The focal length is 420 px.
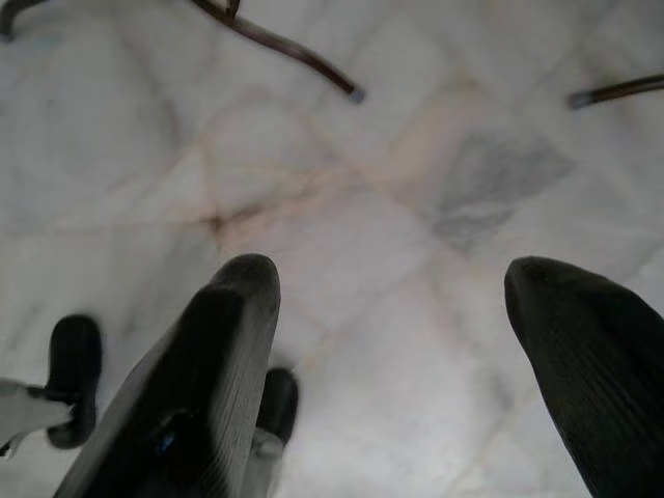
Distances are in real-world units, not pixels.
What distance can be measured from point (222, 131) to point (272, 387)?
417 mm

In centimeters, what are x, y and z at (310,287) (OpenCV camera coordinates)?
(-3.2, 6.1, 65.0)

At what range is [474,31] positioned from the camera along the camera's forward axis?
83.3cm

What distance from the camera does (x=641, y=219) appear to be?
769 millimetres

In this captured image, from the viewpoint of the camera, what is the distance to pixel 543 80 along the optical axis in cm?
82.1

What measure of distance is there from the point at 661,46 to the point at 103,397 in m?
1.217

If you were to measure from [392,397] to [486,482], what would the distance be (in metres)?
0.178

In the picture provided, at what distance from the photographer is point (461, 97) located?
30.13 inches

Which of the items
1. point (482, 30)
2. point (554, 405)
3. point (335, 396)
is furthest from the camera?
point (482, 30)

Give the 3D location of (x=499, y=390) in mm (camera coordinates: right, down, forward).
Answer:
(251, 211, 624)

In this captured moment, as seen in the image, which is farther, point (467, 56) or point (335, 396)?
point (467, 56)

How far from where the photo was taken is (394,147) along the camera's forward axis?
0.691m

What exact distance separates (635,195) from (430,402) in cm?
56.1

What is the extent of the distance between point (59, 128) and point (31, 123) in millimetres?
65

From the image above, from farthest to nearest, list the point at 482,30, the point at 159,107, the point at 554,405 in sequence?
the point at 482,30 > the point at 159,107 > the point at 554,405

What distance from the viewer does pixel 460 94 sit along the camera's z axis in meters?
0.767

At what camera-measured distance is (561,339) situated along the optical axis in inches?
2.97

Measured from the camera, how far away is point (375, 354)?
24.96 inches

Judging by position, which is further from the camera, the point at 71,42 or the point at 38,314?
the point at 71,42

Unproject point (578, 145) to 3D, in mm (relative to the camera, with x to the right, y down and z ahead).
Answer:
(465, -194, 783)

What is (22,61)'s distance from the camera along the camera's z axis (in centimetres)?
82.6

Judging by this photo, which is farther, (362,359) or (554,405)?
(362,359)

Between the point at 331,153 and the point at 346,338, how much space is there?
296mm
